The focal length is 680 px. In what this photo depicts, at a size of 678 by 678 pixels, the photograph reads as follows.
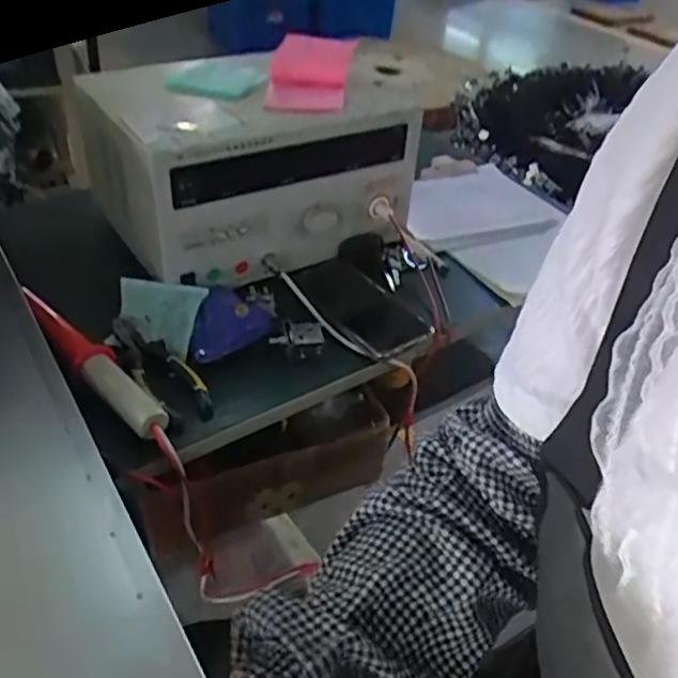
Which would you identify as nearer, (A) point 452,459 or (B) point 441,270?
(A) point 452,459

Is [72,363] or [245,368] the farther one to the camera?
[245,368]

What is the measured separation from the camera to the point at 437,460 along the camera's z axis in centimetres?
37.8

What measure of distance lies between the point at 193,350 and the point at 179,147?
0.636 feet

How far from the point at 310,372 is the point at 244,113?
27.9 cm

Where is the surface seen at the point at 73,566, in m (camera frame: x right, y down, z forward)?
(-0.230, 0.196, 0.590)

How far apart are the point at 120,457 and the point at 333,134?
1.263ft

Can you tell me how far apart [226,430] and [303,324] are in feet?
0.46

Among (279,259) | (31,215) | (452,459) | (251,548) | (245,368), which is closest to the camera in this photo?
(452,459)

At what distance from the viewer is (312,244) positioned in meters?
0.77

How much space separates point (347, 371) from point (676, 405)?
470 mm

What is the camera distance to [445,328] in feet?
2.40

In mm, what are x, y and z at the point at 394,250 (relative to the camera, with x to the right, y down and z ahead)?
(68, -110, 848)

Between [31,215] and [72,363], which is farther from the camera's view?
[31,215]

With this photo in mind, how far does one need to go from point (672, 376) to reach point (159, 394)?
0.50 metres

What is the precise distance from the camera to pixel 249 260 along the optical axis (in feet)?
2.45

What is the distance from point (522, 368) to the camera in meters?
0.33

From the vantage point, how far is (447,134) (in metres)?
2.52

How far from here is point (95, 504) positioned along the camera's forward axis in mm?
578

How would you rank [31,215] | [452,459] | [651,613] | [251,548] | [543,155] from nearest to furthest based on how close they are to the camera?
1. [651,613]
2. [452,459]
3. [31,215]
4. [251,548]
5. [543,155]

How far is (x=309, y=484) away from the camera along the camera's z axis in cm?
74.4

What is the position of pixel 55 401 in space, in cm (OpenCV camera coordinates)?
(-23.5, 5.2, 56.6)

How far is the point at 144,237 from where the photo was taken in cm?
93.5
